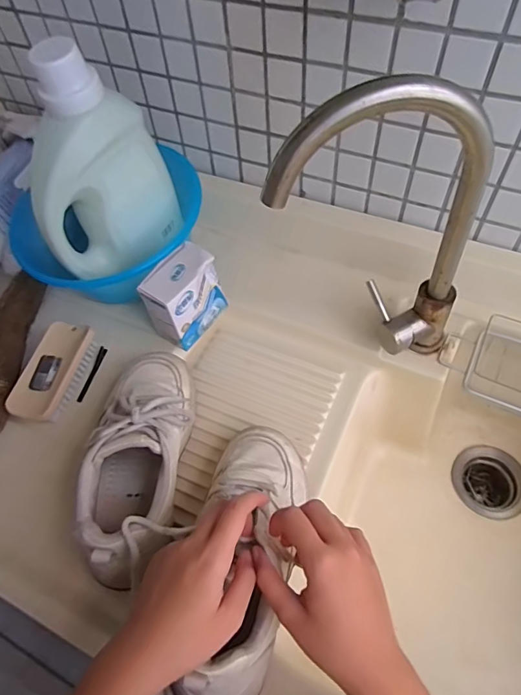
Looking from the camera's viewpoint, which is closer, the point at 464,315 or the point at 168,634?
the point at 168,634

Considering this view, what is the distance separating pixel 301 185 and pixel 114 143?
0.276 meters

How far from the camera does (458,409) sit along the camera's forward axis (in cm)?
72.0

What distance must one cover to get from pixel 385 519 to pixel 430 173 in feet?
1.562

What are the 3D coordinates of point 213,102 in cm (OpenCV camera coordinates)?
(-6.4, -33.7, 62.2)

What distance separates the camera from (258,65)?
0.549 m

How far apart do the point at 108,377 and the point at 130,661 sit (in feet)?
1.163

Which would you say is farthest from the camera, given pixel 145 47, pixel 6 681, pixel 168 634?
pixel 145 47

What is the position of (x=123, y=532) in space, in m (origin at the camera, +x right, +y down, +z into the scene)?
(-0.114, 0.154, 0.376)

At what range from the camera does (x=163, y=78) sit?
63.1cm

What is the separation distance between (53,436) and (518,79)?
2.081 feet

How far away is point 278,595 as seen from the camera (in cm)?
32.6

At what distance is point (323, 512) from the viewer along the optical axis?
1.168ft

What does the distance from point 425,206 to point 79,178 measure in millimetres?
426

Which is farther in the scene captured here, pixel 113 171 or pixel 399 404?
pixel 399 404

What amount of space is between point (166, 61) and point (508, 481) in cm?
78.1

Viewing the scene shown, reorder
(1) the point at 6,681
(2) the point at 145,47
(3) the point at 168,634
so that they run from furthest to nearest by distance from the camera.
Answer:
(2) the point at 145,47
(1) the point at 6,681
(3) the point at 168,634

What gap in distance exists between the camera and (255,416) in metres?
0.563

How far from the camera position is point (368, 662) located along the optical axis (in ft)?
0.946

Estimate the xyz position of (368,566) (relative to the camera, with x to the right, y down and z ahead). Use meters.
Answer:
(0.078, 0.158, 0.327)

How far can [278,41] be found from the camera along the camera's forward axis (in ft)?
1.699

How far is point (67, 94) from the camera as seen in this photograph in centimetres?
43.8

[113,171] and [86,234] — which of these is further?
[86,234]
